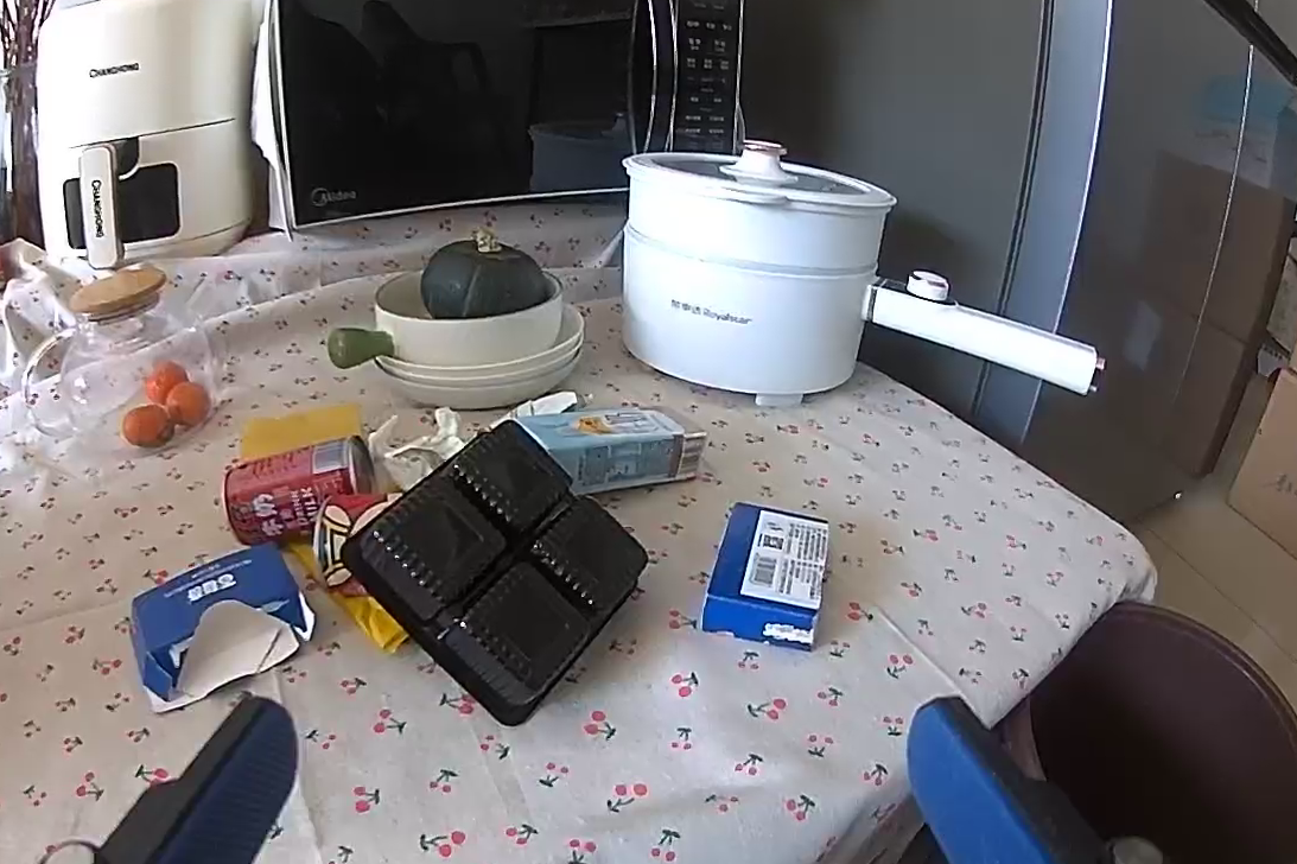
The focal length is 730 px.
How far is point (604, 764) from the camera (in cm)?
30.0
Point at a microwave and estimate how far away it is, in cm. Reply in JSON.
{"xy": [443, 70], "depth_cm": 55.0}
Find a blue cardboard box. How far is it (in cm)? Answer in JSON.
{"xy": [231, 616], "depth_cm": 33.9}
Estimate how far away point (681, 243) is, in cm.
53.3
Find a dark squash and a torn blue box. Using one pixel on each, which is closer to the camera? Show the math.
Dark squash: pixel (469, 279), depth ~ 52.8 cm
Torn blue box: pixel (773, 558), depth ~ 37.2 cm
Comparison: 37.2 < 52.8
Answer: torn blue box
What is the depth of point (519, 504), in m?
0.34
